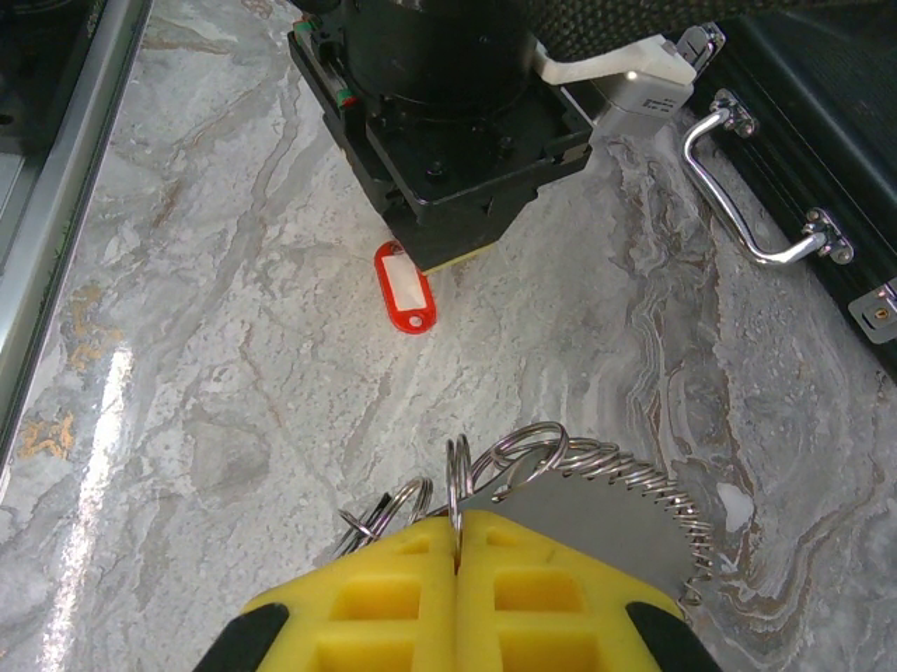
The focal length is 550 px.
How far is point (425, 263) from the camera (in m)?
0.209
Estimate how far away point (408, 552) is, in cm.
7.9
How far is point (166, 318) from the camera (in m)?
0.223
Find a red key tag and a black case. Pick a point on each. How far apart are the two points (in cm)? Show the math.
Red key tag: at (402, 283), depth ≈ 24.7 cm
Black case: at (810, 73), depth ≈ 30.7 cm
Difference in the image plane ≈ 25.8 cm
Depth difference = 30.7 - 24.7 = 6.0 cm
Total distance = sqrt(difference in the image plane^2 + depth difference^2) = sqrt(25.8^2 + 6.0^2) = 26.5 cm
